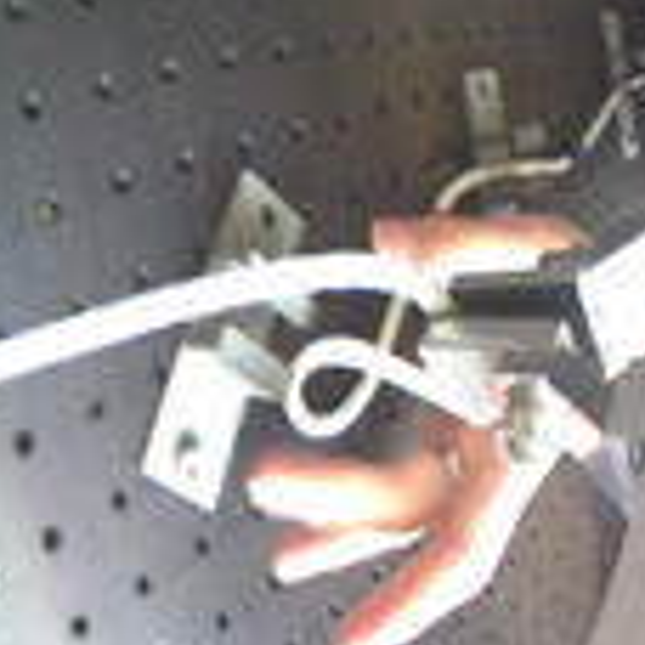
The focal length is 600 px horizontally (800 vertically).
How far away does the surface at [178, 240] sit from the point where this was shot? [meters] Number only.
0.196
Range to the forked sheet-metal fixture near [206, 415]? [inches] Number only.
7.8
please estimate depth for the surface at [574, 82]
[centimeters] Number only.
36.8
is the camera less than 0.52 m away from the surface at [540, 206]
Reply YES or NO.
YES
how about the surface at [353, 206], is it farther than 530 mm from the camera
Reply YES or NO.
NO
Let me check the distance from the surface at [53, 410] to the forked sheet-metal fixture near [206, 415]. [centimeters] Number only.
5.2
